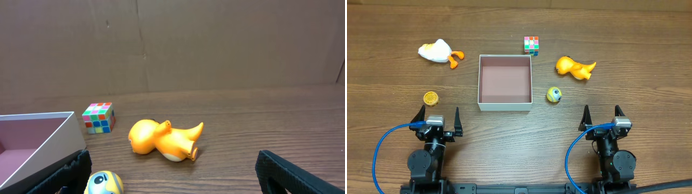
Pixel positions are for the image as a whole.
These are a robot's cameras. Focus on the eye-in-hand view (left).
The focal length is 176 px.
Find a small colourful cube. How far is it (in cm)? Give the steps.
Location: (98, 118)
Opposite edges: (83, 119), (114, 116)
Size in the image = sqrt((114 - 83)^2 + (119 - 116)^2) = 31 px
Actual size: about 7.5 cm
Distance from the camera = focal length * actual size / size in the image = 176 * 7.5 / 31 = 42.6 cm
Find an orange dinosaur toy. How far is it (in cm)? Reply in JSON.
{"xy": [164, 141], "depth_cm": 31.2}
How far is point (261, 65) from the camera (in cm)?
58.4
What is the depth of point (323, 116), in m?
0.432
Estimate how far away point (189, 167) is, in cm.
32.0
